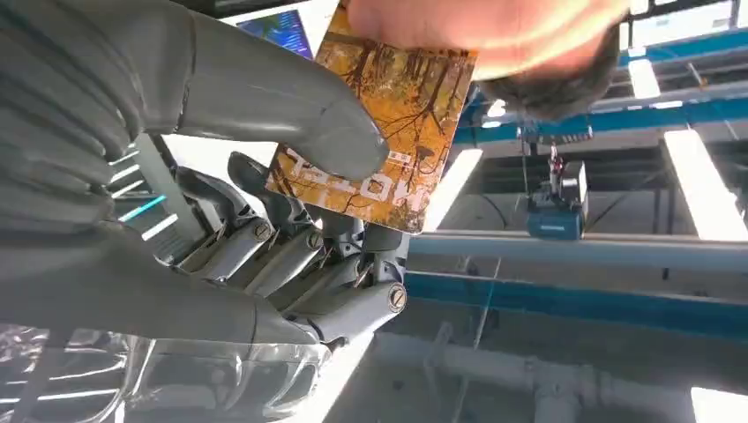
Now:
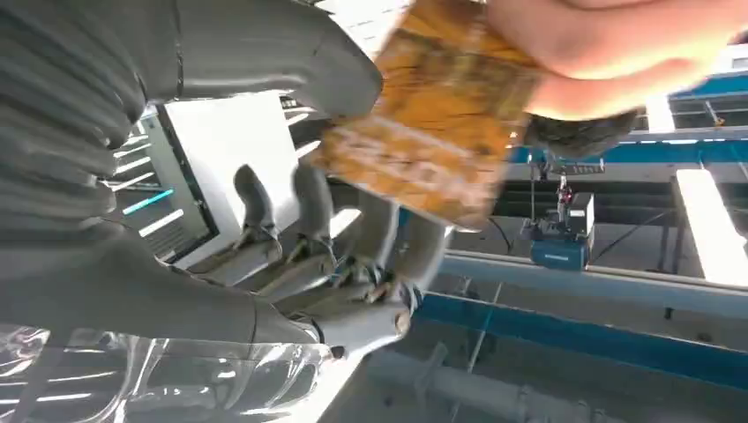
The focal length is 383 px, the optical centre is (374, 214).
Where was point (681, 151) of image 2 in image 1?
[667, 113]
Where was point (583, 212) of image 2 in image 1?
[575, 181]
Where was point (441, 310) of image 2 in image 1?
[443, 290]
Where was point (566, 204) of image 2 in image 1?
[558, 175]
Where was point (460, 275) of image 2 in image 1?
[458, 254]
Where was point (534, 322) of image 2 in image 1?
[535, 293]
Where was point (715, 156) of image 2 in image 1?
[701, 116]
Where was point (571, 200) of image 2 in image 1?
[562, 170]
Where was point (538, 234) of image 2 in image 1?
[533, 207]
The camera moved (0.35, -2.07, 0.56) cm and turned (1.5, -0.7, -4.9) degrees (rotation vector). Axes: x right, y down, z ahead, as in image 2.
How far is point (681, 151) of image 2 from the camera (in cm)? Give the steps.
In image 1: (667, 113)
Lens distortion: small
Corrected for the turn = (667, 113) rotated by (-1.5, 0.7, 4.9) degrees = (680, 148)
Parallax in y = 148 − 151 = -3 px, too small to triangulate
Depth ≈ 316.9 cm
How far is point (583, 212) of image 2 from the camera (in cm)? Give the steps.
In image 1: (575, 181)
Lens distortion: small
Corrected for the turn = (575, 181) rotated by (-1.5, 0.7, 4.9) degrees = (582, 208)
Parallax in y = 208 − 212 = -4 px, too small to triangulate
Depth ≈ 180.6 cm
